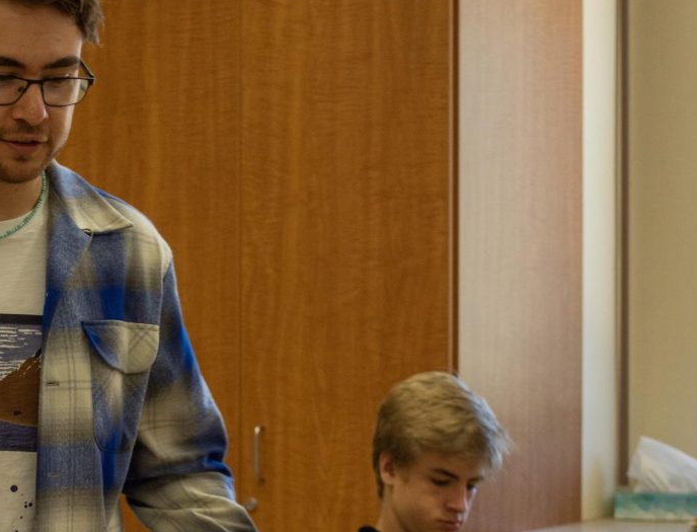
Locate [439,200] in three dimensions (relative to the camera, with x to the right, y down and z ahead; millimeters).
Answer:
(203, -147, 3519)

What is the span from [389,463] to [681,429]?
1.80m

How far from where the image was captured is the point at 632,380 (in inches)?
169

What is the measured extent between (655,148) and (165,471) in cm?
291

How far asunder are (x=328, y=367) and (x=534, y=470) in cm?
60

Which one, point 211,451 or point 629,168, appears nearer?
point 211,451

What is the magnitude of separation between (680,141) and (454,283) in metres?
1.11

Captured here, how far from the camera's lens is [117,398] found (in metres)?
1.61

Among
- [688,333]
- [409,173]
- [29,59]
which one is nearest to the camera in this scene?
[29,59]

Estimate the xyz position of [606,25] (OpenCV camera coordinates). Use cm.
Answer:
(69, -64, 423)

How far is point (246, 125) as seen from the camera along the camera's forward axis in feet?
11.9

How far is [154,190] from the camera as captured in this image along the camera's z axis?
365 cm

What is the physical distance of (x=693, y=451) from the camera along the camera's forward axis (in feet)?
13.9

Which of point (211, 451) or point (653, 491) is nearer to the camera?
point (211, 451)

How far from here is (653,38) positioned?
4349mm

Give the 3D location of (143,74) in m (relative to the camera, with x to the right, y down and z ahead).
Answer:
(-0.48, -0.45, 3.67)

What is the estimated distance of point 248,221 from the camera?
3.60m

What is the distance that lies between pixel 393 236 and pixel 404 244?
32 millimetres

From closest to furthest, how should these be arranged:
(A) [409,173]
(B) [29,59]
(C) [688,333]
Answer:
(B) [29,59], (A) [409,173], (C) [688,333]

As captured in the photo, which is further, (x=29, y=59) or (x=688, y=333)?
(x=688, y=333)

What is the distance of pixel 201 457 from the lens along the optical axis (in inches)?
66.6

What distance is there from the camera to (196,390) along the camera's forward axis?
1.70 metres

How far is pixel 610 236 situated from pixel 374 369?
1045mm
